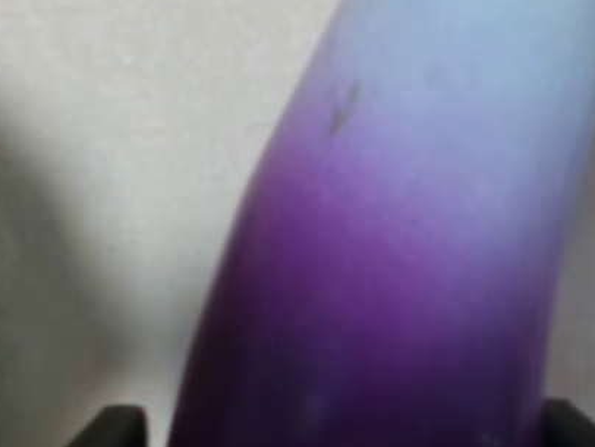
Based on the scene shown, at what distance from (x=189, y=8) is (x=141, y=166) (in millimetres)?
23

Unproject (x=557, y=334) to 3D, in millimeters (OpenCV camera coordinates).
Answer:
(37, 16, 127)

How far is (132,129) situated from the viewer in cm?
12.6

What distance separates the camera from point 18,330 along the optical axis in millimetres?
132

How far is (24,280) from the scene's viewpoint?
5.13 inches

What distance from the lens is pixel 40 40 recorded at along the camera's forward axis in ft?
0.409

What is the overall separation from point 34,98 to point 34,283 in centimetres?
2.7

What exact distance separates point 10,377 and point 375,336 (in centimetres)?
6.4

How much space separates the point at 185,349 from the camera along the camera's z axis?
0.131 metres

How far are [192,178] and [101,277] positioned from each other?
20 mm

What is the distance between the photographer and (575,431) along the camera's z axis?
4.23 inches

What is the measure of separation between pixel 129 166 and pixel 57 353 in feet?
0.099

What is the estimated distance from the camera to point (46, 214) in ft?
0.422

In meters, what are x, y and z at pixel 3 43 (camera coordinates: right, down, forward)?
(-0.041, -0.025, 0.125)

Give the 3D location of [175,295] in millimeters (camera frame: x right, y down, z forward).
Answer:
(-18, 10, 129)

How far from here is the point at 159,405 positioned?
13.2 centimetres

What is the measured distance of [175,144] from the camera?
126 millimetres
